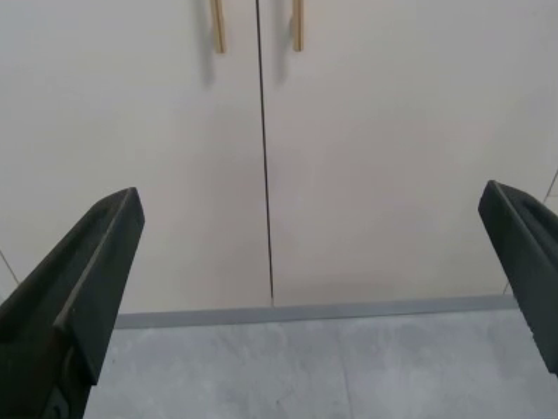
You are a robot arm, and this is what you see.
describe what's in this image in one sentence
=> An open gripper is in front of a pair of closed, pale cabinet doors with slim vertical handles, above a grey surface.
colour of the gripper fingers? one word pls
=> Black
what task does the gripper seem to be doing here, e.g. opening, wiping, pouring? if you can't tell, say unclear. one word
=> Unclear
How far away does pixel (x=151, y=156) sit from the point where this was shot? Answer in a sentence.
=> Judging by eye, pixel (x=151, y=156) is 58.9 cm from the camera.
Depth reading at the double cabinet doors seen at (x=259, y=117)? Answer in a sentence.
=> The depth of the double cabinet doors seen at (x=259, y=117) is 56.2 cm.
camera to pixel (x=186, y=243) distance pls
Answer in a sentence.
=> The distance between the lens and pixel (x=186, y=243) is 69.6 cm.
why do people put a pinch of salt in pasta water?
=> To season the pasta
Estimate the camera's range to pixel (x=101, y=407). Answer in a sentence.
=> The camera is separated from pixel (x=101, y=407) by 79.5 cm.
